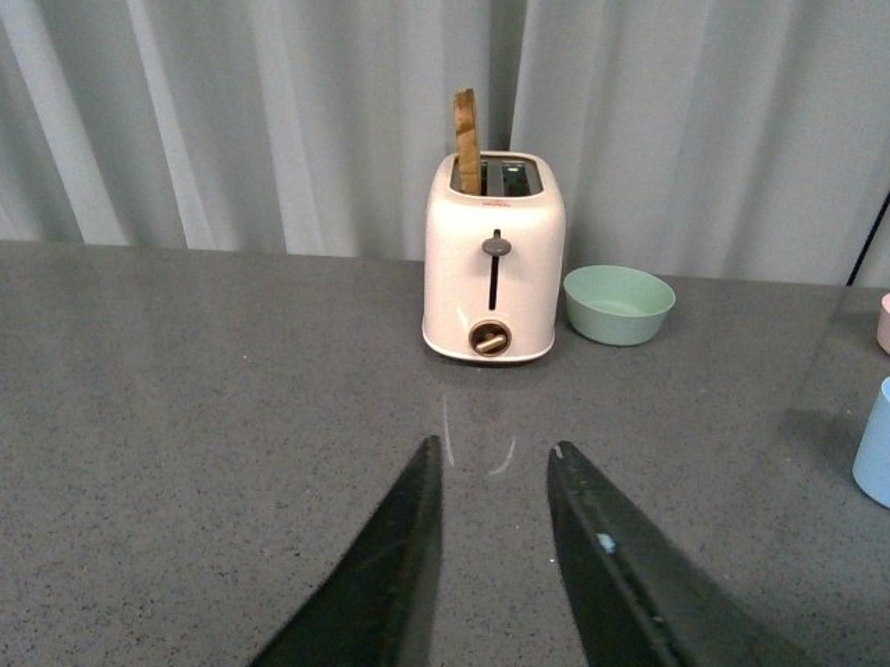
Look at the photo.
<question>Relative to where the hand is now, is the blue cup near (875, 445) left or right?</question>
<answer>right</answer>
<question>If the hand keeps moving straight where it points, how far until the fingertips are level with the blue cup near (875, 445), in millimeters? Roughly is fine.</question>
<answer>235 millimetres</answer>
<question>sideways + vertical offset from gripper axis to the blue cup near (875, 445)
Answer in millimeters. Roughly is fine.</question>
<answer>310 millimetres to the right and 200 millimetres down</answer>
